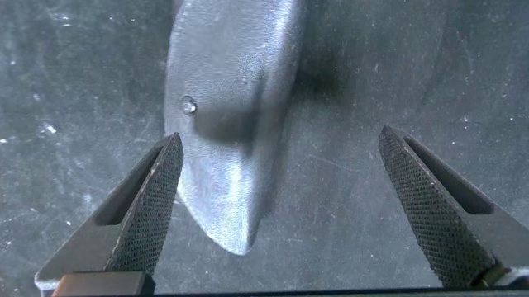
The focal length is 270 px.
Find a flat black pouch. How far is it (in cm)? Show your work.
Pixel: (223, 165)
Edges: (163, 114), (279, 128)
Size in pixels = √((279 − 163)² + (128 − 114)²) = 117 px
Real size ≈ 6.3 cm
Distance from the camera = focal length × real size ÷ size in pixels = 270 × 6.3 ÷ 117 = 14.5 cm
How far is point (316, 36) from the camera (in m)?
0.145
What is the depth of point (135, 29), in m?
0.149
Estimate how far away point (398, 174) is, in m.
0.107
